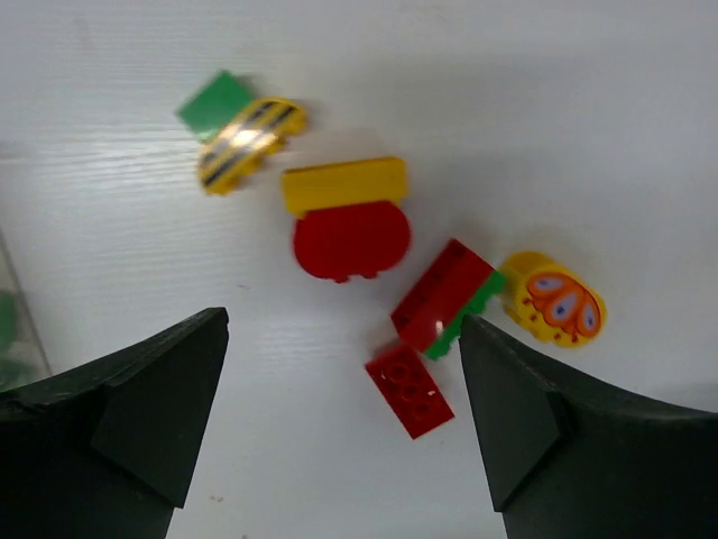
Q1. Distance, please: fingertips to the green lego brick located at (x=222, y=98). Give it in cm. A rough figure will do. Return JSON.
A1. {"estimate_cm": 13}

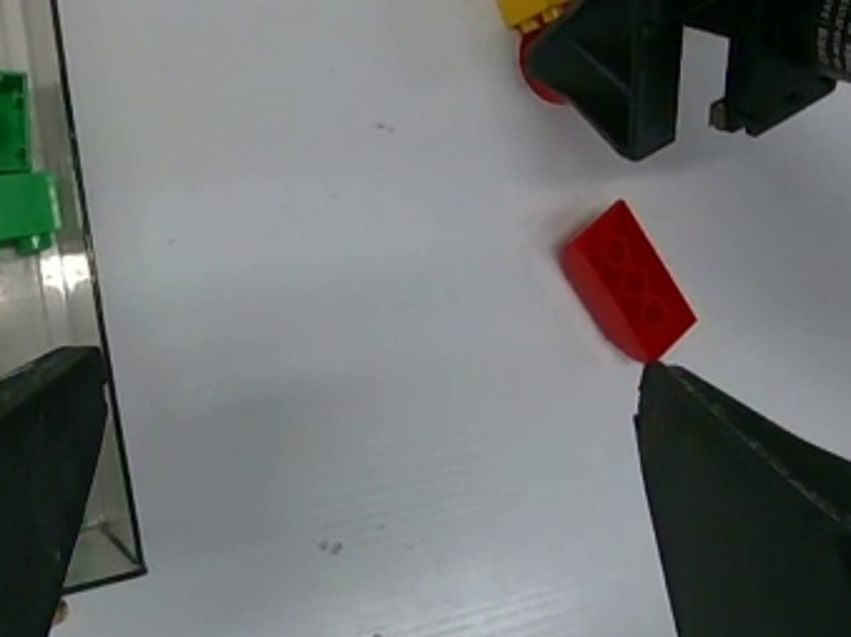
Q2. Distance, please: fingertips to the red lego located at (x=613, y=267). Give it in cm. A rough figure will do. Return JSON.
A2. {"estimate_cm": 27}

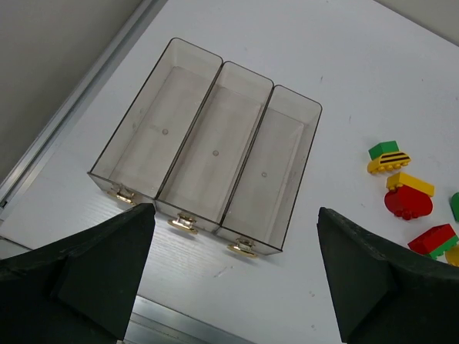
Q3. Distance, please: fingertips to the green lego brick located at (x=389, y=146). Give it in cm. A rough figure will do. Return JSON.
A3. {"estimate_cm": 41}

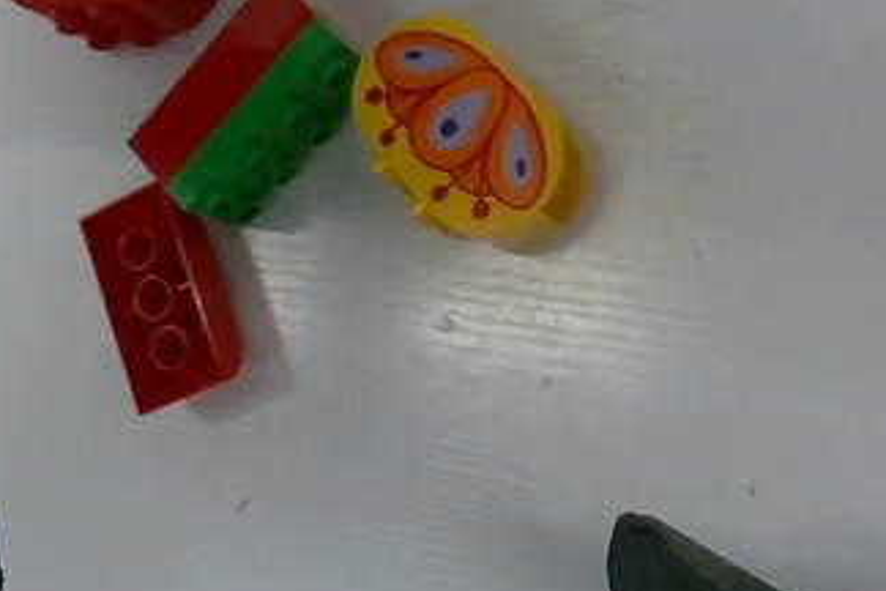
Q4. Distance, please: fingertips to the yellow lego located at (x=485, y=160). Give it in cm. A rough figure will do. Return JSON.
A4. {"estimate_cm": 15}

